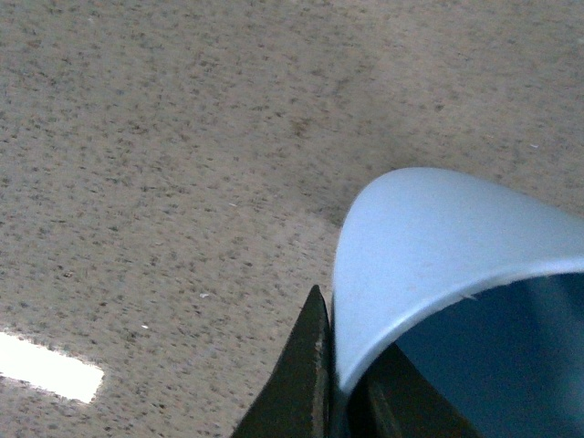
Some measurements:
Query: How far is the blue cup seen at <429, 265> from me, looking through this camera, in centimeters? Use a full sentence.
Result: Along the camera's viewing axis, the blue cup seen at <429, 265> is 6.8 centimeters out.
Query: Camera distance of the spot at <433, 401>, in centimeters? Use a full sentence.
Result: The spot at <433, 401> is at a depth of 6.1 centimeters.
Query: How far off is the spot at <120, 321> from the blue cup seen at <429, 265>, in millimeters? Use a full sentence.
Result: The straight-line distance between the blue cup seen at <429, 265> and the spot at <120, 321> is 159 millimeters.
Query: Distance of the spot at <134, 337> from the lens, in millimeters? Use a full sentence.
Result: Relative to the camera, the spot at <134, 337> sits at a depth of 178 millimeters.
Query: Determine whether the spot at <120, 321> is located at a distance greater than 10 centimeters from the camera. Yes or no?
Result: yes
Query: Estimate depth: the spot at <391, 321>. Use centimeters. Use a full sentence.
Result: The distance between the lens and the spot at <391, 321> is 6.3 centimeters.
